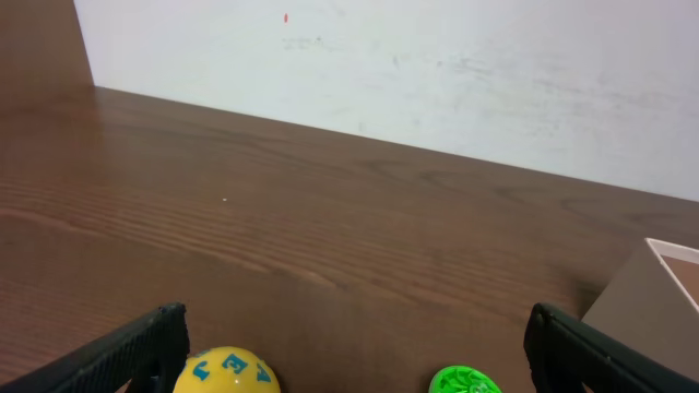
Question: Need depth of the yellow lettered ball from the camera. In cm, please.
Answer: 17.8

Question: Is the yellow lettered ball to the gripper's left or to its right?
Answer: left

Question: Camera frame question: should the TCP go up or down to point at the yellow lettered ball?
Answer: down

